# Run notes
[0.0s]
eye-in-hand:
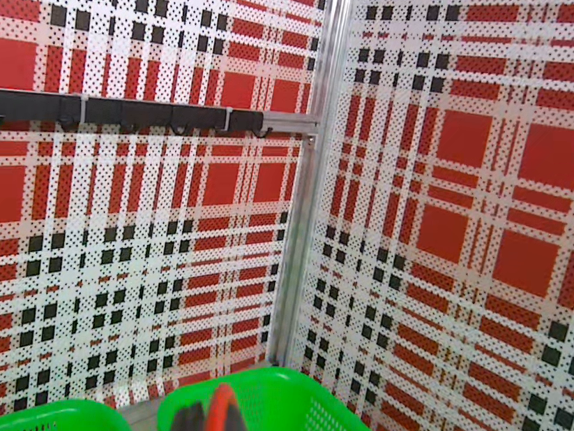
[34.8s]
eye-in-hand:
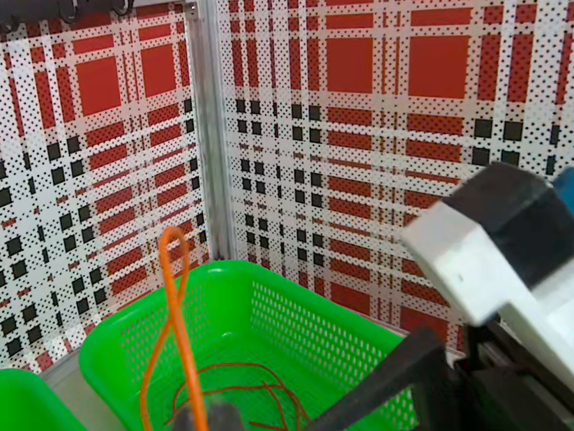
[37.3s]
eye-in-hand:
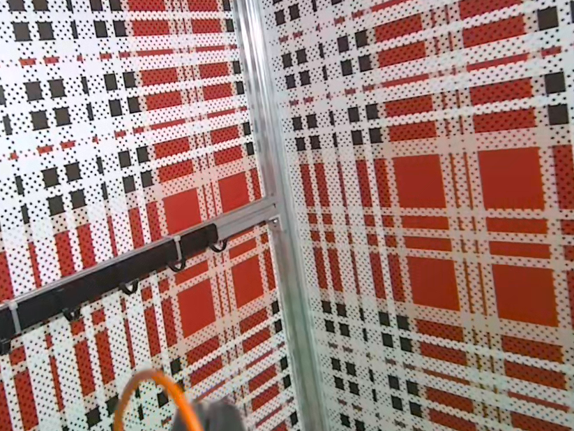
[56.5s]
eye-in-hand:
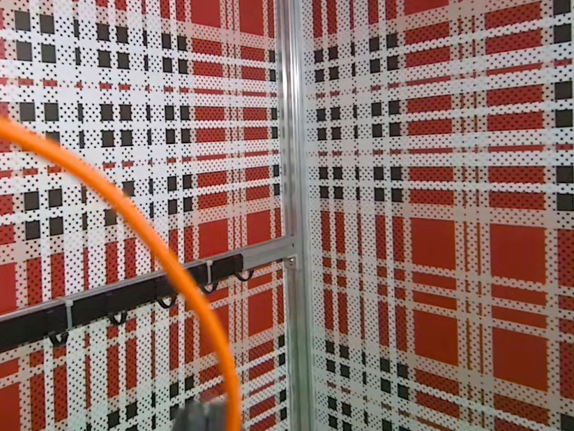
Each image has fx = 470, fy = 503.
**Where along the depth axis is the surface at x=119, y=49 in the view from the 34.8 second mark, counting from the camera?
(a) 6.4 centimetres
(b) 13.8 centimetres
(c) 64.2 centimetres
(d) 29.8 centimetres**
c

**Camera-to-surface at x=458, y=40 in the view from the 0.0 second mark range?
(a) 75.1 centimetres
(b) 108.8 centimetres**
a

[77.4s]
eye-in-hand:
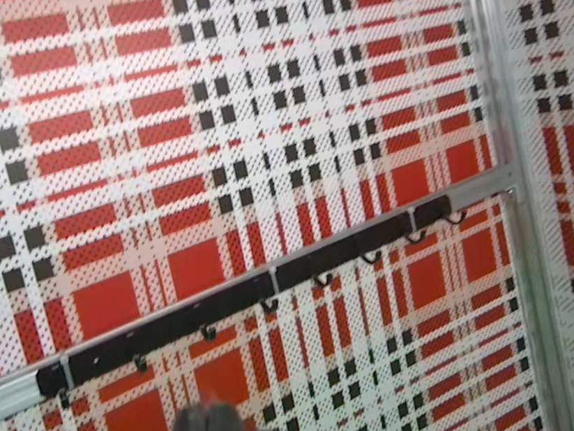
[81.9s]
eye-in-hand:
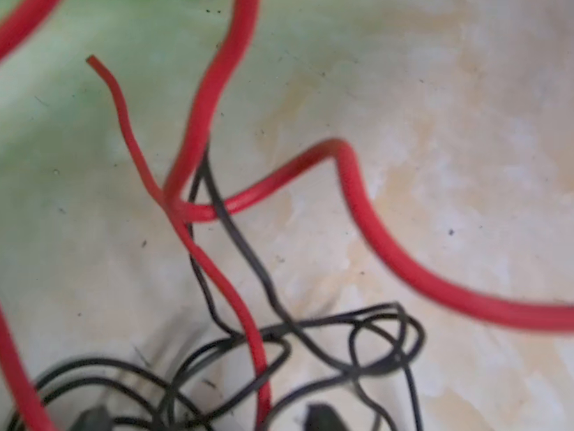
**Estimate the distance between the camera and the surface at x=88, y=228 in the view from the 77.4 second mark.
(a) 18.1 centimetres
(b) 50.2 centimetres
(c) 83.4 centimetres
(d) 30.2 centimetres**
b

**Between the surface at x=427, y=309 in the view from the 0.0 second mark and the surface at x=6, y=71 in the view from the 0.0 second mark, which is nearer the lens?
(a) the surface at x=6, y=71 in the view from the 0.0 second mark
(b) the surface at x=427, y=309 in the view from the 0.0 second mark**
a

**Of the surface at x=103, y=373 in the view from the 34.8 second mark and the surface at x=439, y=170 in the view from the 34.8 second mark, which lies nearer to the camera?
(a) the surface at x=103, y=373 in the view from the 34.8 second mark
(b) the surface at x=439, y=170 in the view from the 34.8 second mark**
a

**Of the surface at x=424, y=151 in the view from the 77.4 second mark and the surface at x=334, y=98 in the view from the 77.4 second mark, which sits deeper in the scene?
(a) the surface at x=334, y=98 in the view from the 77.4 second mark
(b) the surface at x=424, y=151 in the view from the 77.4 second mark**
b

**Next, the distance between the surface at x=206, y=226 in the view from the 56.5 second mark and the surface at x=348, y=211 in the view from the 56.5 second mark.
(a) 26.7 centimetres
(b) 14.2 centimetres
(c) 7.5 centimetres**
a

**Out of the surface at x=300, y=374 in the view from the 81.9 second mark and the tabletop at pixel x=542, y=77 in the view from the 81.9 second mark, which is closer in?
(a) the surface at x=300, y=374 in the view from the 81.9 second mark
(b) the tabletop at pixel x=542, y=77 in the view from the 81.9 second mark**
a

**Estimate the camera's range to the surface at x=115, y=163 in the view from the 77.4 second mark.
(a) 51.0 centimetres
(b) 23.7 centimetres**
a

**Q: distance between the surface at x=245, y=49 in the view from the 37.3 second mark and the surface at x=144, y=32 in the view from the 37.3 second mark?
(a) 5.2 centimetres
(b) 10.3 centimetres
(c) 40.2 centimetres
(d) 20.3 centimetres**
d

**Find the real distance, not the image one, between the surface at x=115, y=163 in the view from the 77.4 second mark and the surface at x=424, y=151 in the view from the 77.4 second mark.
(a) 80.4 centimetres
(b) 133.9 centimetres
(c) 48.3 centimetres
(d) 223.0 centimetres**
c

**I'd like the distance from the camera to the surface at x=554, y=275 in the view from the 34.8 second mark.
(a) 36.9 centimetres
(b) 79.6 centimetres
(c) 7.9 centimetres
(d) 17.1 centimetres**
d

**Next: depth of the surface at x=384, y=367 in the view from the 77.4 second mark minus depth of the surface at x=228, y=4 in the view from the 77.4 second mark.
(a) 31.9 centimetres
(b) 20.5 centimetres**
b

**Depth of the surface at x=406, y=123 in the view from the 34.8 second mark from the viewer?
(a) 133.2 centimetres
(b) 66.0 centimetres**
b

